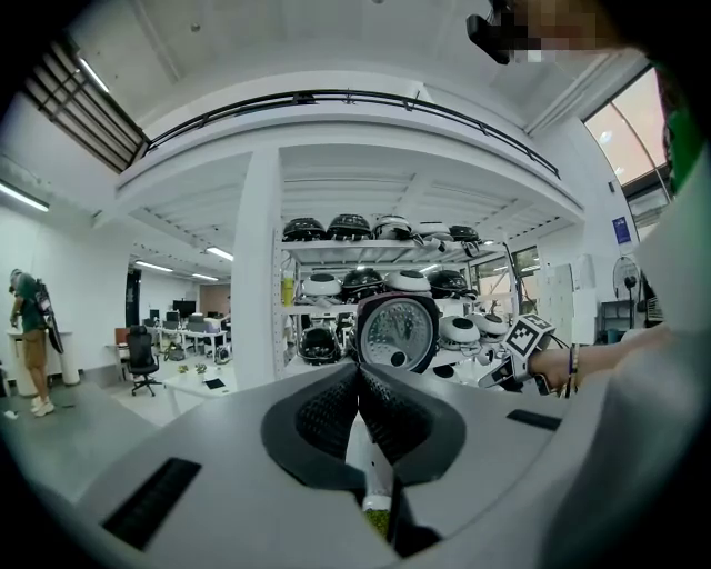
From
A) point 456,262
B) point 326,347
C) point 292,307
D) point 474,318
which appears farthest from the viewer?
point 456,262

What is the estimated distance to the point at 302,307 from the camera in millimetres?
1019

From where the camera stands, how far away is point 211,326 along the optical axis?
358.6 centimetres

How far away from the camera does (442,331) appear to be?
131.9cm

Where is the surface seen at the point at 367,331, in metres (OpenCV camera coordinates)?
(0.035, 0.132, 0.447)

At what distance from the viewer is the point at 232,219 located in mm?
2373

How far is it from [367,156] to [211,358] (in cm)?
580.9

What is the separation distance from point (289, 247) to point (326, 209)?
171.1 centimetres

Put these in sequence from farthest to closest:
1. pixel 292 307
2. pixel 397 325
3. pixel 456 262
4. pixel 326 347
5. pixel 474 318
1. pixel 456 262
2. pixel 474 318
3. pixel 326 347
4. pixel 292 307
5. pixel 397 325

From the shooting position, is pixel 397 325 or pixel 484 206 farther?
pixel 484 206

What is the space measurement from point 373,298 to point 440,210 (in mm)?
2890

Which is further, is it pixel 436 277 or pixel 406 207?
pixel 406 207

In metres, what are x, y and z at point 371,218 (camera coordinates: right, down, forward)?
(0.309, -1.156, 2.849)

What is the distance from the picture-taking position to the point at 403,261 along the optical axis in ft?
5.735

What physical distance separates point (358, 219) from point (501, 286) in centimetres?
569.5

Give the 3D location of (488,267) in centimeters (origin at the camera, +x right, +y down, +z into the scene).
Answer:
(467.5, -56.9, 494.1)

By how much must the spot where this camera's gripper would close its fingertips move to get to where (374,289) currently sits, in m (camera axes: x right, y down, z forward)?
(0.128, -0.015, 0.977)

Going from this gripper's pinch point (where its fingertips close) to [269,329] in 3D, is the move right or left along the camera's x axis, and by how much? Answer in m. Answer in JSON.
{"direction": "left", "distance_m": 0.538}

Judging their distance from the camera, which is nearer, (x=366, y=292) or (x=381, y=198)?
(x=366, y=292)

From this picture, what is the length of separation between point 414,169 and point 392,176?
449mm

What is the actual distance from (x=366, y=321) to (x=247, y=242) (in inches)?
35.98

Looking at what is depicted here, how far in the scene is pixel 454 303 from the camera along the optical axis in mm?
1113

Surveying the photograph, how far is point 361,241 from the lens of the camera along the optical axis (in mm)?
1095

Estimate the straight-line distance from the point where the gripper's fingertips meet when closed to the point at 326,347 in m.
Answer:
1.168

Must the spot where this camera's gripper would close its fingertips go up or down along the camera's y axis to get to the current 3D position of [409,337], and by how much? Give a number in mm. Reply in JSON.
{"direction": "down", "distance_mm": 111}

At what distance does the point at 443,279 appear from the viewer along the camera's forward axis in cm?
123.5

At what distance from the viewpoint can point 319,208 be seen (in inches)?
95.85
